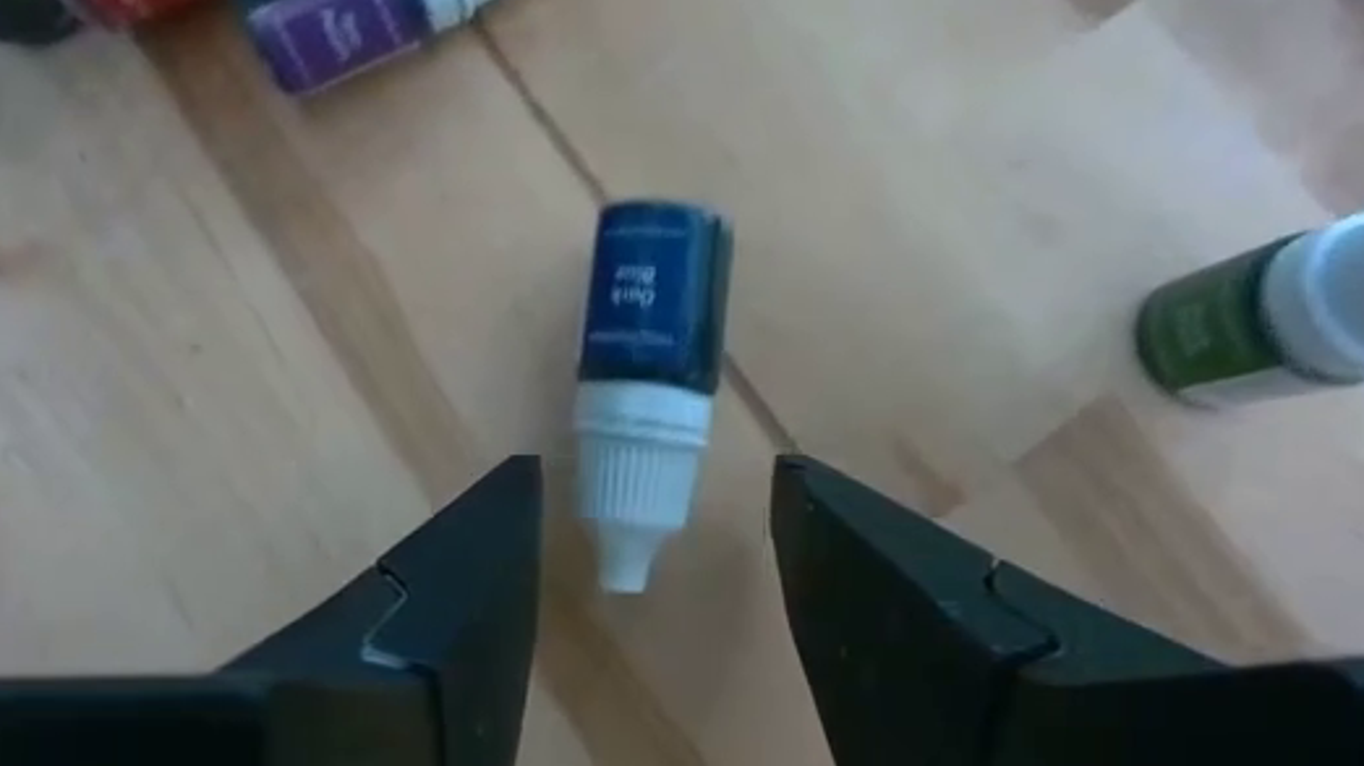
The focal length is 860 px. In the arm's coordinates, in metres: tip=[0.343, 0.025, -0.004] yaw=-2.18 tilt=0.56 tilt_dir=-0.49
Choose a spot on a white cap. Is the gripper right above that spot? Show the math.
White cap: pixel (641, 422)
Where the gripper would land: (676, 503)
Error right in the picture ≈ -0.004 m
Error up in the picture ≈ 0.009 m
Picture right, in the arm's axes = (cos(yaw), sin(yaw)) = (cos(-2.18), sin(-2.18)) = (-0.572, -0.820)
Picture up, in the arm's axes = (-sin(yaw), cos(yaw)) = (0.820, -0.572)
Move = error right × picture right + error up × picture up = -0.004 × (-0.572, -0.820) + 0.009 × (0.820, -0.572) = (0.010, -0.002) m
Target = tip + move = (0.343, 0.025) + (0.010, -0.002) = (0.353, 0.023) m
Length of the move = √(0.010² + (-0.002)²) = 0.010 m
Lined up (within 0.02 m)? 0.010 < 0.02, so yes
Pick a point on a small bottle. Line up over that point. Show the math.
Small bottle: pixel (1305, 317)
Where the gripper would land: (676, 503)
Error right in the picture ≈ 0.070 m
Error up in the picture ≈ 0.019 m
Picture right, in the arm's axes = (cos(yaw), sin(yaw)) = (cos(-2.18), sin(-2.18)) = (-0.572, -0.820)
Picture up, in the arm's axes = (-sin(yaw), cos(yaw)) = (0.820, -0.572)
Move = error right × picture right + error up × picture up = 0.070 × (-0.572, -0.820) + 0.019 × (0.820, -0.572) = (-0.024, -0.068) m
Target = tip + move = (0.343, 0.025) + (-0.024, -0.068) = (0.319, -0.043) m
Length of the move = √((-0.024)² + (-0.068)²) = 0.072 m
Lined up before the move (within 0.02 m)? 0.072 ≥ 0.02, so no
